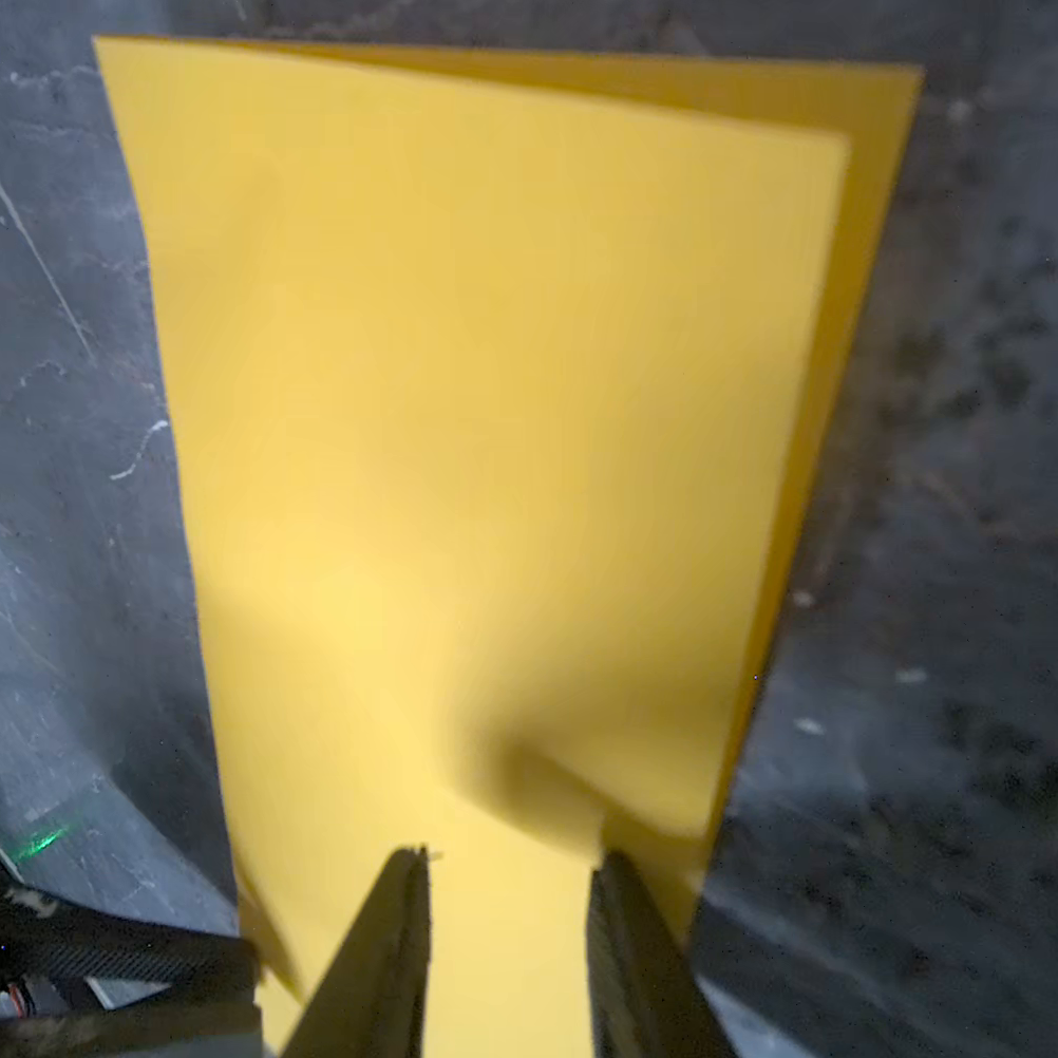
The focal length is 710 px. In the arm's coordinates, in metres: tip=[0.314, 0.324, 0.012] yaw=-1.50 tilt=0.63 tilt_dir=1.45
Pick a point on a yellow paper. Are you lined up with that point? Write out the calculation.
Yellow paper: at (510, 277)
Going straight down, the gripper lands at: (532, 850)
Offset right in the picture ≈ -0.002 m
Offset up in the picture ≈ 0.072 m
Picture right, in the arm's axes = (cos(yaw), sin(yaw)) = (cos(-1.50), sin(-1.50)) = (0.071, -0.997)
Picture up, in the arm's axes = (-sin(yaw), cos(yaw)) = (0.997, 0.071)
Move = offset right × picture right + offset up × picture up = -0.002 × (0.071, -0.997) + 0.072 × (0.997, 0.071) = (0.072, 0.007) m
Target = tip + move = (0.314, 0.324) + (0.072, 0.007) = (0.386, 0.331) m
Distance to move = √(0.072² + 0.007²) = 0.072 m
Lined up (within 0.02 m)? 0.072 ≥ 0.02, so no
